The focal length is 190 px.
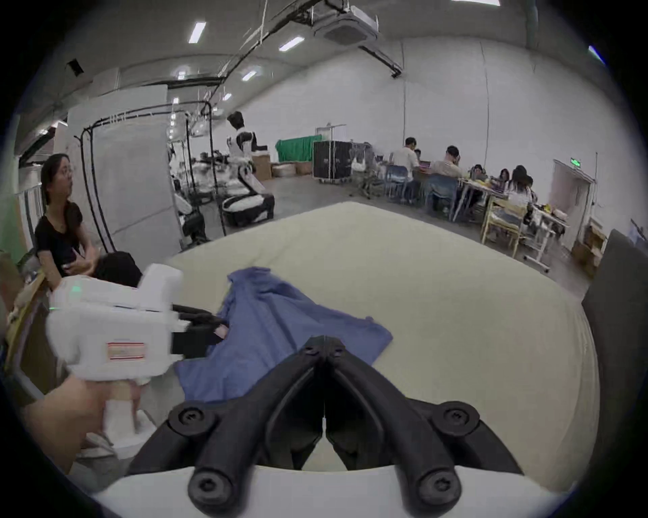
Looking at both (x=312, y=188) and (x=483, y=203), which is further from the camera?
(x=312, y=188)

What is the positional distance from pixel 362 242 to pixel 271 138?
31.157 ft

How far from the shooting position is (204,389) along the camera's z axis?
1.002 ft

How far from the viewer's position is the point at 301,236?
96.7 cm

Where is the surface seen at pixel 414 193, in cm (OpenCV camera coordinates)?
(183.3, -133.4, 348.0)

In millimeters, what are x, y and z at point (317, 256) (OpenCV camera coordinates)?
(-27, -13, 795)

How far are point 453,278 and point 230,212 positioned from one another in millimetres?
2441

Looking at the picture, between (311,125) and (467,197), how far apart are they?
7278 millimetres

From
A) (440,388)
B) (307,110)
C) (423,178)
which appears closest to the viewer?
(440,388)

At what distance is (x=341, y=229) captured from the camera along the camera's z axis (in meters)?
1.057

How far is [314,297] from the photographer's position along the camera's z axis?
583mm

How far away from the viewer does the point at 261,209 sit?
2.460m

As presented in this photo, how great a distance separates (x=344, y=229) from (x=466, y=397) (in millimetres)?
940

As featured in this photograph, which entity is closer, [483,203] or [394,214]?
[394,214]

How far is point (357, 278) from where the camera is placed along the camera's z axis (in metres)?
0.672

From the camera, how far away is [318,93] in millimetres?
6224

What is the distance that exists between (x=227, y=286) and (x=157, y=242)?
1.511 meters

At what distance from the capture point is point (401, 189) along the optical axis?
3.286 metres

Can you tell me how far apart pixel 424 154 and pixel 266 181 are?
547.0 centimetres

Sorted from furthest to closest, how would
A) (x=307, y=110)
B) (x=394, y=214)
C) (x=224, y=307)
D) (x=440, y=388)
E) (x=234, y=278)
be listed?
(x=307, y=110), (x=394, y=214), (x=234, y=278), (x=224, y=307), (x=440, y=388)

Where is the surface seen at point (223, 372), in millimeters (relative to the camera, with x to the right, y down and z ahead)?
(-227, 258, 350)

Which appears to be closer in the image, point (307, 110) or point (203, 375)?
point (203, 375)

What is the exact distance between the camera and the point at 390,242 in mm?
920
